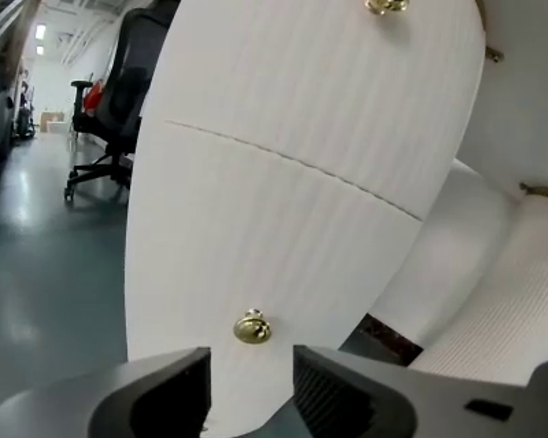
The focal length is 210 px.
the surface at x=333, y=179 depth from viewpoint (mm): 116
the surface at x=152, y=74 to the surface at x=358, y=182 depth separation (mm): 739
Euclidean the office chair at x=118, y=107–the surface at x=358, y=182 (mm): 1157
